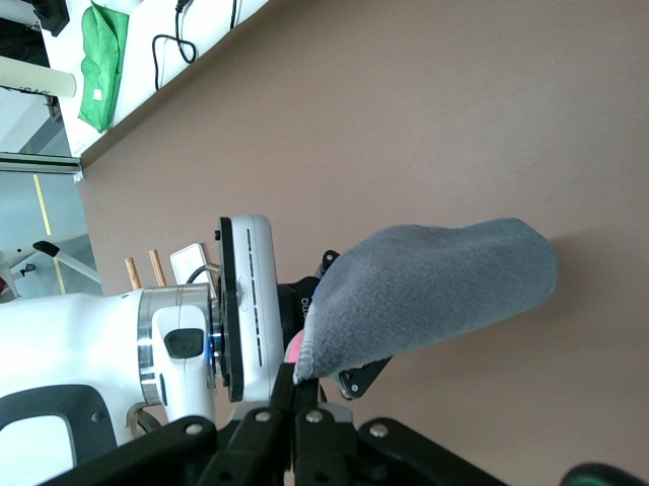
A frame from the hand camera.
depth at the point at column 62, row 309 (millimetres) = 305
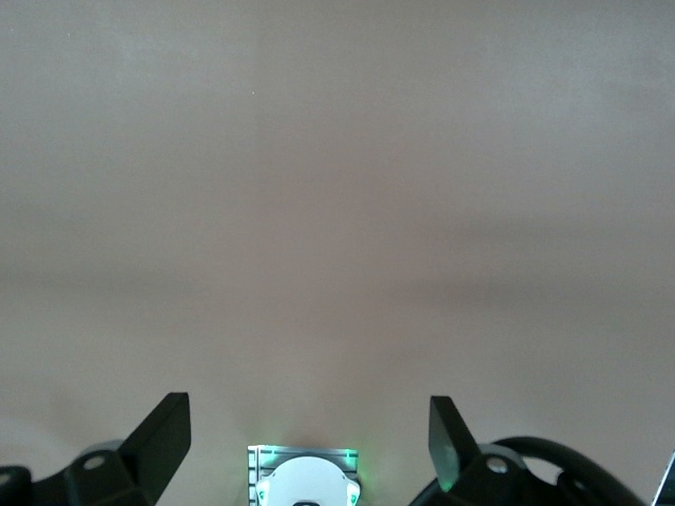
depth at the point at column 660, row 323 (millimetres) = 648
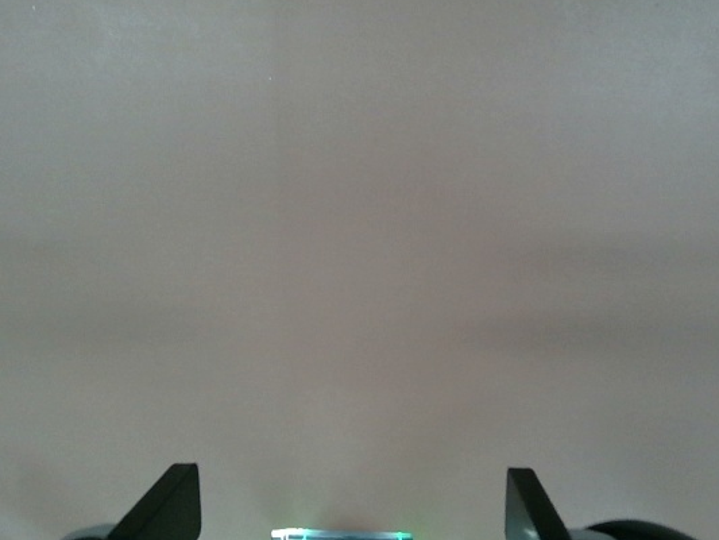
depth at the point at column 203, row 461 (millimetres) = 691
